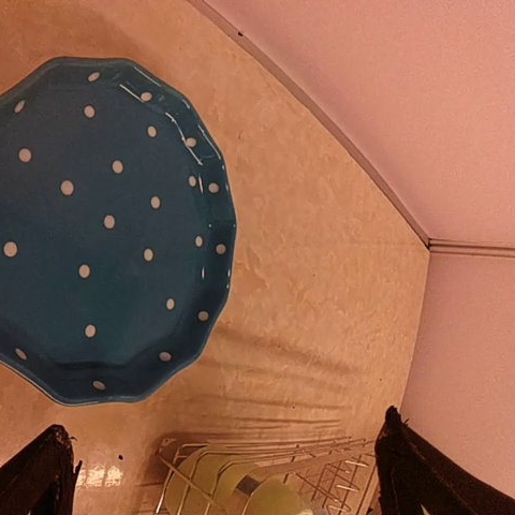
Along the approach direction, how far must the gripper still advance to reach the blue plate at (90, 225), in inches? Number only. 5.1
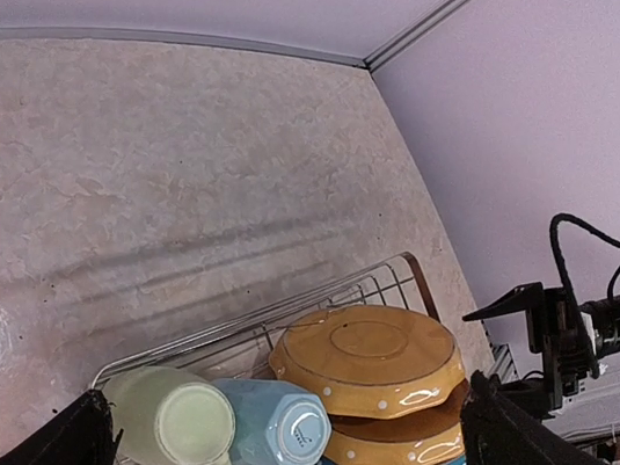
Along the approach direction, how far must the gripper still advance to reach the light blue mug, in inches? Number only. 4.1
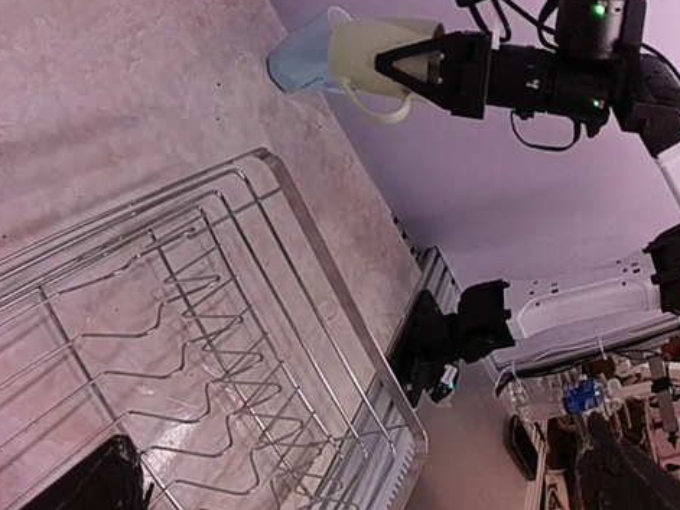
Along the approach direction, how far must the gripper still advance to reach the rack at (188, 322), in inches? Number only. 10.3
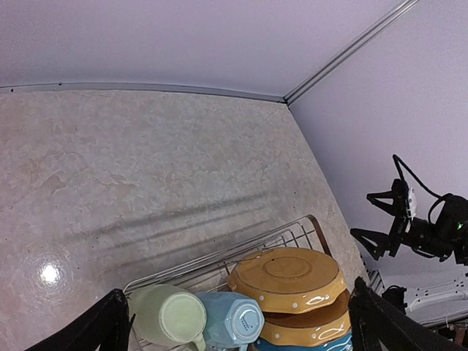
Along the approach direction, how far must the gripper still advance to reach the rack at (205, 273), in inches? Number only. 9.7
